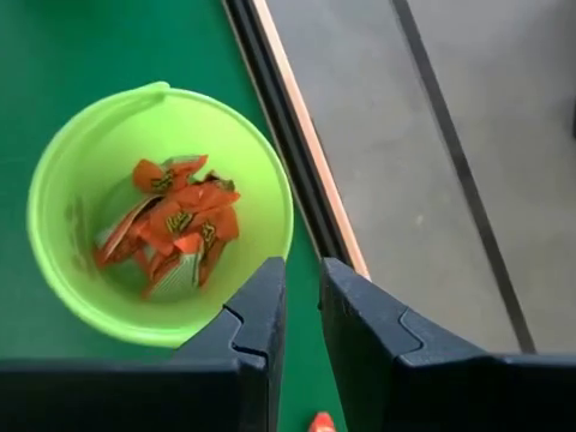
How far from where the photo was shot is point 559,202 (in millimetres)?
1796

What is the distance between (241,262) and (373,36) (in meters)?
1.505

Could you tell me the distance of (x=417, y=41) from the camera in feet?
5.308

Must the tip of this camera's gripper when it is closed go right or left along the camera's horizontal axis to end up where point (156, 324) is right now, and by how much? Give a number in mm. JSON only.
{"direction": "left", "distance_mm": 81}

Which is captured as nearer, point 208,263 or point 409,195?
point 208,263

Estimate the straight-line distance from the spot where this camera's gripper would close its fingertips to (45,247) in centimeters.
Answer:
16.0

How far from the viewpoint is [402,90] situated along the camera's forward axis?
154.8cm

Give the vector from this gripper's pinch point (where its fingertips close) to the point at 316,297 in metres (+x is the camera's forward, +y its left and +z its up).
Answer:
(0.257, -0.020, -0.057)

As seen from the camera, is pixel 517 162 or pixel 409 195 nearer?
pixel 409 195

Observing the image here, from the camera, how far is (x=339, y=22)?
1483mm

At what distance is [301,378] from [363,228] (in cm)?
106.6

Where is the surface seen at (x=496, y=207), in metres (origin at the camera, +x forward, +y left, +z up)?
(1.642, -0.862, 0.038)

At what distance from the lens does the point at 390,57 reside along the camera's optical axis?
1552mm

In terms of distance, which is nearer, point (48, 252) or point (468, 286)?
point (48, 252)

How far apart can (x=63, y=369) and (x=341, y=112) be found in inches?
57.38

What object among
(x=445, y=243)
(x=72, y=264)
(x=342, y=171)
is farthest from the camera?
(x=445, y=243)

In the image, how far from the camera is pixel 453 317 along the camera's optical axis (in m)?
1.466

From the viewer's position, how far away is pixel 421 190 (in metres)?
1.504

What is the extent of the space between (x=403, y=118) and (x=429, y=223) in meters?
0.419

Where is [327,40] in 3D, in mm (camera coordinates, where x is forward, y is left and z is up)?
(1449, -144, 654)

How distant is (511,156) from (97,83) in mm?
1806

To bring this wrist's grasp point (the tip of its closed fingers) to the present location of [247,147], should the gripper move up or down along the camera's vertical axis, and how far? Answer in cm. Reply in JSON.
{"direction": "up", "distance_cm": 6.4}

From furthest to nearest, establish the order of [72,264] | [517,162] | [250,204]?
1. [517,162]
2. [250,204]
3. [72,264]

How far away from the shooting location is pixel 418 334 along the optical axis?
0.216 ft

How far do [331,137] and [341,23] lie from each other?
0.467 meters

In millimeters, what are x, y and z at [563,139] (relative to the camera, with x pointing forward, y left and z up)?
(1864, -1293, 358)

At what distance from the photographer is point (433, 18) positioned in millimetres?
1678
